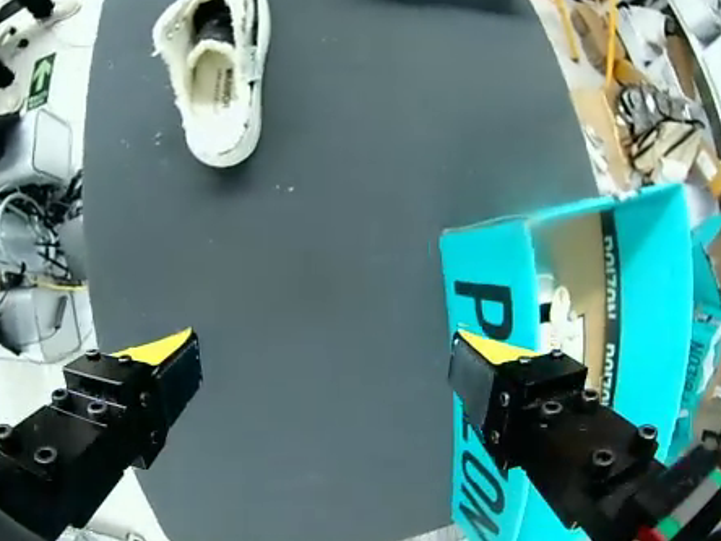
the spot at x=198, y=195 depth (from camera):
31.9 centimetres.
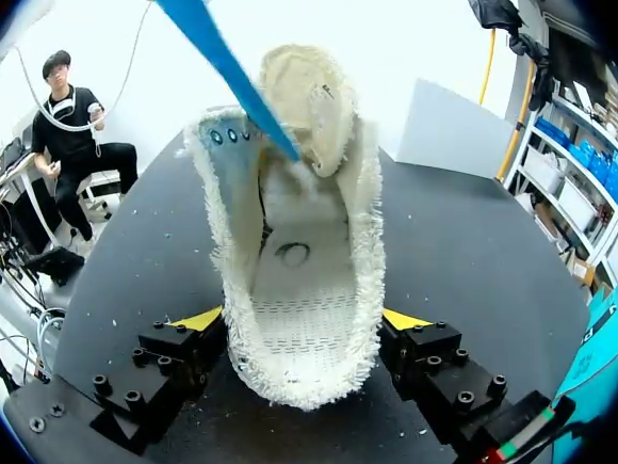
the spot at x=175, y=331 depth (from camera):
6.7 centimetres.
